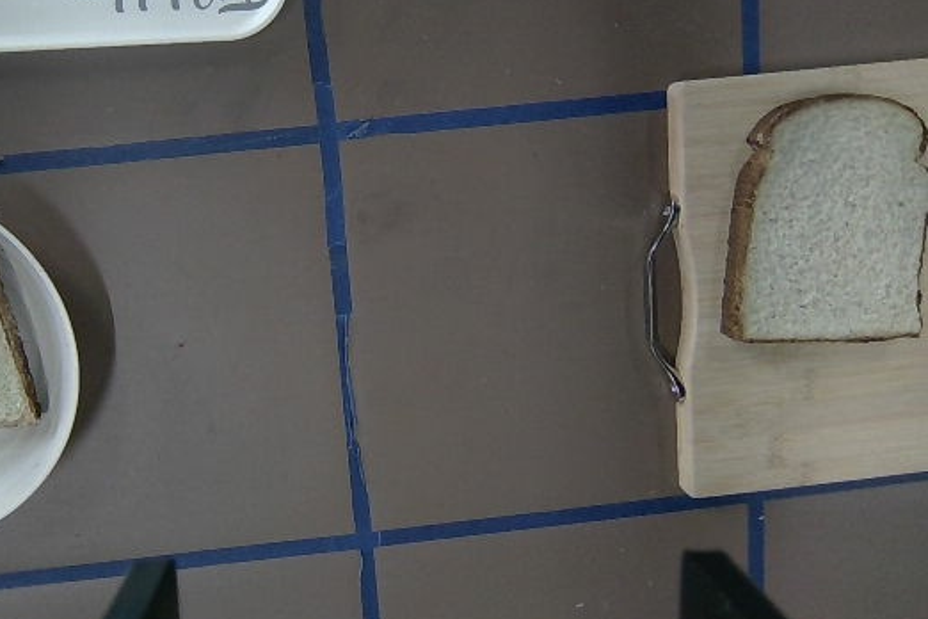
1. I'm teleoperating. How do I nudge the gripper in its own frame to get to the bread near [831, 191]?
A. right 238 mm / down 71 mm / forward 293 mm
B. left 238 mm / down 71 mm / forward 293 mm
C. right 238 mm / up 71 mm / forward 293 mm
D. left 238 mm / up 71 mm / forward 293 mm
C
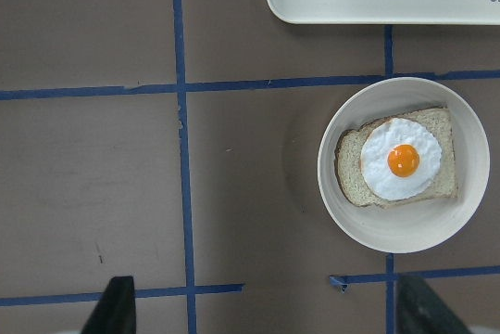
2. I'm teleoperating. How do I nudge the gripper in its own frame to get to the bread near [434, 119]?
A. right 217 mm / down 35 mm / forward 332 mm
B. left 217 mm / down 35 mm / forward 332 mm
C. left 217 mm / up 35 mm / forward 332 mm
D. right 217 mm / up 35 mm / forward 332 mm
D
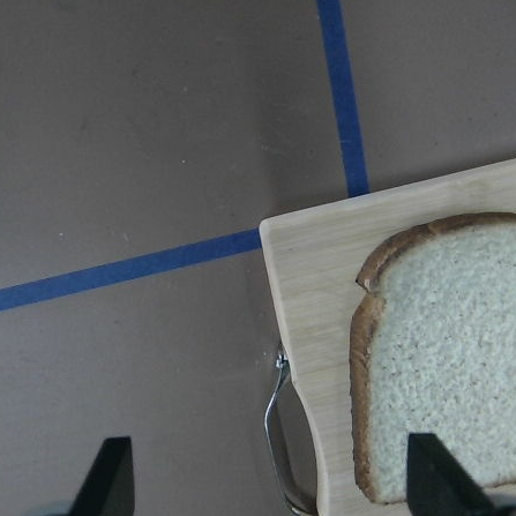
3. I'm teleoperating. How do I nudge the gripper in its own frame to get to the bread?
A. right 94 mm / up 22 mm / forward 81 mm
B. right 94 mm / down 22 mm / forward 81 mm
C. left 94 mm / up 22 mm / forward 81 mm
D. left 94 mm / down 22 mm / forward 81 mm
A
